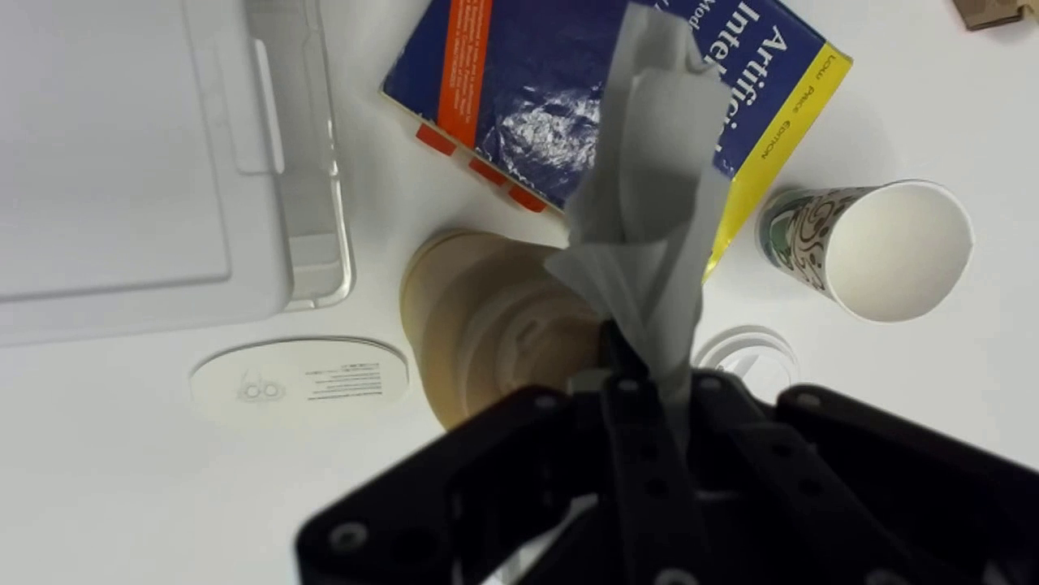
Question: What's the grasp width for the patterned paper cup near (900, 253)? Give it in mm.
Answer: Looks like 77 mm.

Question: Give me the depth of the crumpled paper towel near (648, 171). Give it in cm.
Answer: Close to 14.6 cm.

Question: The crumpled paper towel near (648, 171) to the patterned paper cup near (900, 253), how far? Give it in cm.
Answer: It's about 28.5 cm.

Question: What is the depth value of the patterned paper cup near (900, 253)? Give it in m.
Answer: About 0.355 m from the camera.

